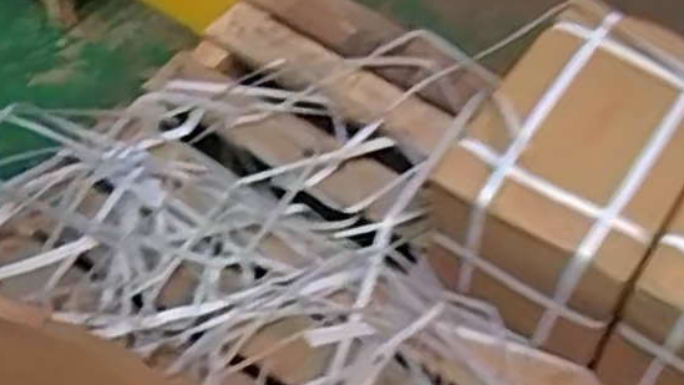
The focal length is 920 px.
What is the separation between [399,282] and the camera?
98.0cm

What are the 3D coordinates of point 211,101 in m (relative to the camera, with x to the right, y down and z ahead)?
(-0.157, -0.109, 1.120)

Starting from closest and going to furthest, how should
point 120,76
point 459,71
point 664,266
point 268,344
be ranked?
point 664,266
point 268,344
point 459,71
point 120,76

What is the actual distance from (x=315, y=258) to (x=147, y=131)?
266 millimetres

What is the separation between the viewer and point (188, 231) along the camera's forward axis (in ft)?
3.422

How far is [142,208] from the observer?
1050 mm

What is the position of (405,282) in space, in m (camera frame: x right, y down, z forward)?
(0.068, 0.095, 0.981)

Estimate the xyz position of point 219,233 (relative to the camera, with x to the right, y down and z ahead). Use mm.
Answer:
(-133, 45, 1018)

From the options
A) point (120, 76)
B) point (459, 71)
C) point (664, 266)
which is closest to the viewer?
point (664, 266)

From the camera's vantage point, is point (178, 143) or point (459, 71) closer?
point (178, 143)

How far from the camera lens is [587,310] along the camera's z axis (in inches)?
34.83

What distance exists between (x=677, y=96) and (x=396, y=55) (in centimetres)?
39.4

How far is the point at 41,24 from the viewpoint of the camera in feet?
4.494

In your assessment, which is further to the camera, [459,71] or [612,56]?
[459,71]

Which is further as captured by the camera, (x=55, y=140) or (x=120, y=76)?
(x=120, y=76)

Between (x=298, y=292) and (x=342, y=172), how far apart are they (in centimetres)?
17.6

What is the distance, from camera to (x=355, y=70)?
1195 millimetres

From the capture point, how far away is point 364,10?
1261 mm

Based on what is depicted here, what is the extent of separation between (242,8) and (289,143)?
26.0cm

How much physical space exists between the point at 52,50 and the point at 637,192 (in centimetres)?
85.8

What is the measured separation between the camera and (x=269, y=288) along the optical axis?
0.979 m

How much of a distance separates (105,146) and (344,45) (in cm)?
34.6

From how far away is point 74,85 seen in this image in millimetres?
1299
